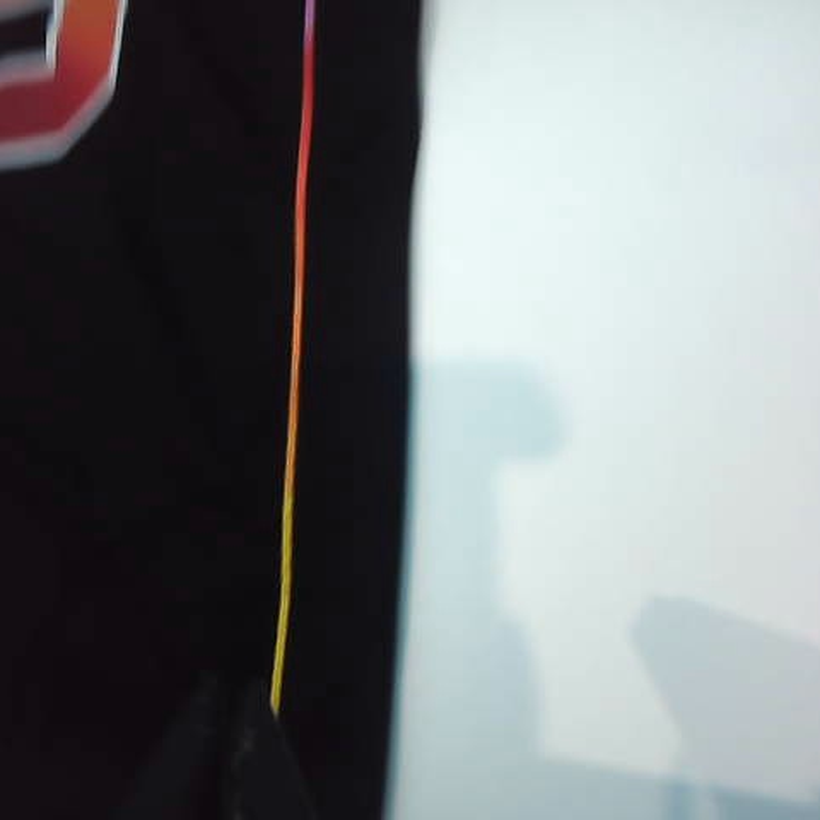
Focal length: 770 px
[request] Figure out whether the jersey seen at (60,426) lies left or right of the hand.
[reply] Left
[request] How far away along the pointing direction is the jersey seen at (60,426) from the gripper fingertips?
[reply] Approx. 141 mm
